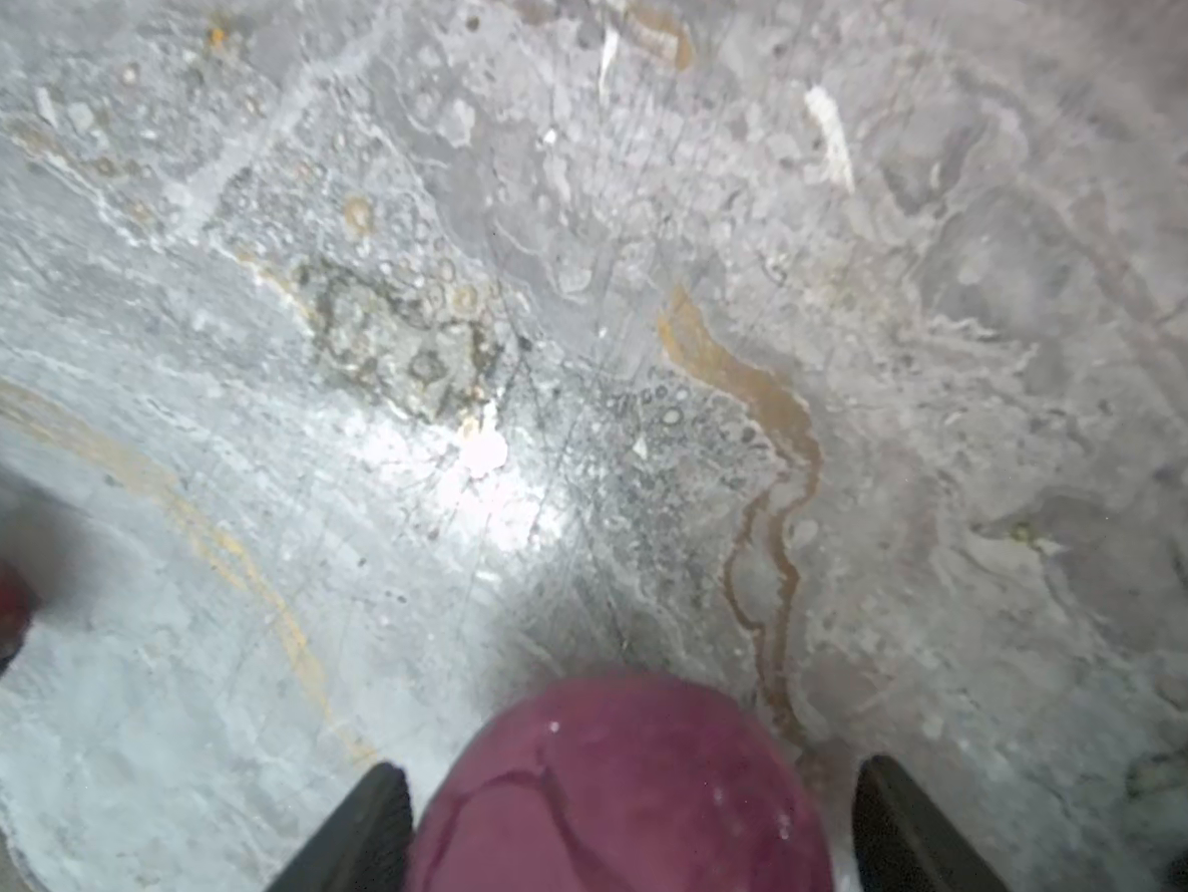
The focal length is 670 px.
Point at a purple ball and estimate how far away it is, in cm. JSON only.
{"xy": [617, 862], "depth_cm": 7.0}
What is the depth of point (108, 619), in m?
0.130
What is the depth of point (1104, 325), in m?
0.085
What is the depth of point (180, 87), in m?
0.108
